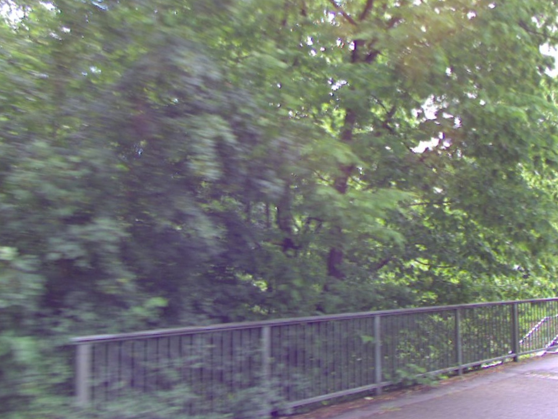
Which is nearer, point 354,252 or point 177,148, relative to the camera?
point 177,148

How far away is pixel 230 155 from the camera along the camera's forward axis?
5.15 m

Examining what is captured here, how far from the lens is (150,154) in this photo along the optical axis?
5375 millimetres

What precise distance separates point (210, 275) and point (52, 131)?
228 centimetres

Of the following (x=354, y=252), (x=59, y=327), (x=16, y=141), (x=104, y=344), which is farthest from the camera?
(x=354, y=252)

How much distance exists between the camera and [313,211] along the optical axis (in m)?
6.49

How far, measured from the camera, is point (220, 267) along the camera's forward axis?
6.55 metres

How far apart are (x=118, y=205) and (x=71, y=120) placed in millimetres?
825

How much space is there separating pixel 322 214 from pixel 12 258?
3.07m

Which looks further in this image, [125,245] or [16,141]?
[16,141]

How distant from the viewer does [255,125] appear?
5.62 metres

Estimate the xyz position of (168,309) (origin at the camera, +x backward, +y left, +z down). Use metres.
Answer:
(-6.17, 1.14, 0.99)

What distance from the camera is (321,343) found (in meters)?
7.09

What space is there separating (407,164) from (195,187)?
3273 mm

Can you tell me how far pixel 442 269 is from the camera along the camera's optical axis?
11.2m

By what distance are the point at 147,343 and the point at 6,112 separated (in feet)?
8.54

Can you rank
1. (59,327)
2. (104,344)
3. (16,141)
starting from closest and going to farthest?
1. (59,327)
2. (104,344)
3. (16,141)

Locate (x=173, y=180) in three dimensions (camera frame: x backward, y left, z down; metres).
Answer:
(-5.13, 0.89, -0.24)

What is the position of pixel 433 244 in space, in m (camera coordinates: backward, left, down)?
(-9.53, -2.25, 0.52)

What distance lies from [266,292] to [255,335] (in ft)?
2.25

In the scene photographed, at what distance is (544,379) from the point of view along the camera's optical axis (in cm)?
851

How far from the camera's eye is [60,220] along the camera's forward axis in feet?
17.6

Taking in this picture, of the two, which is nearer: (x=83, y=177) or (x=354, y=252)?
(x=83, y=177)
